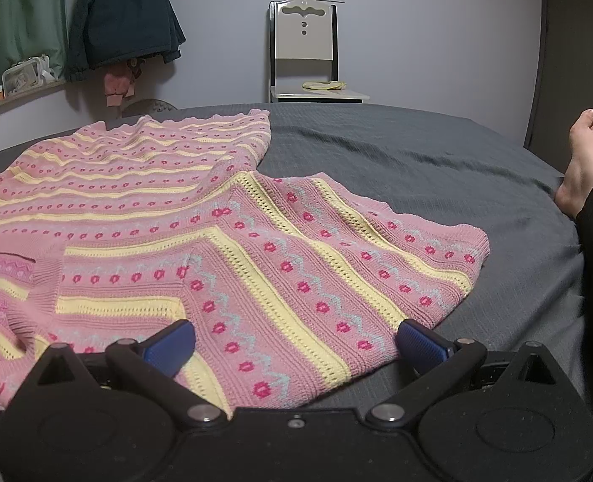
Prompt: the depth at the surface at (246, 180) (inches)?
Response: The surface at (246, 180) sits about 9.1 in away.

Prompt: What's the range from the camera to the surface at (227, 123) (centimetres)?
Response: Maybe 45.8 cm.

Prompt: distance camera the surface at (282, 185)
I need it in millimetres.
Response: Close to 222 mm.

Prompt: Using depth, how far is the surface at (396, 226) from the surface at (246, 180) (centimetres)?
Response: 11.4 cm

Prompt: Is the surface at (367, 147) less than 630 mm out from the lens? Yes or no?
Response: Yes.

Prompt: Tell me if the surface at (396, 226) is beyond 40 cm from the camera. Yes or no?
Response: No.

